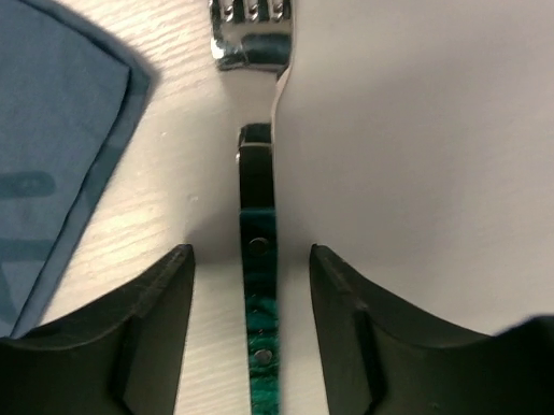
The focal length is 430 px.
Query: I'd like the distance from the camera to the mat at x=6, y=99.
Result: Approximately 12.4 centimetres.
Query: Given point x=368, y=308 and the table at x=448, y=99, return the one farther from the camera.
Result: The table at x=448, y=99.
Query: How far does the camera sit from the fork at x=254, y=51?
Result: Approximately 12.1 centimetres.
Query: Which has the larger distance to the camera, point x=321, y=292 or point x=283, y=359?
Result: Point x=283, y=359.
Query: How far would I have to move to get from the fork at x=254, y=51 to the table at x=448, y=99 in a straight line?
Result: Approximately 6.2 centimetres.
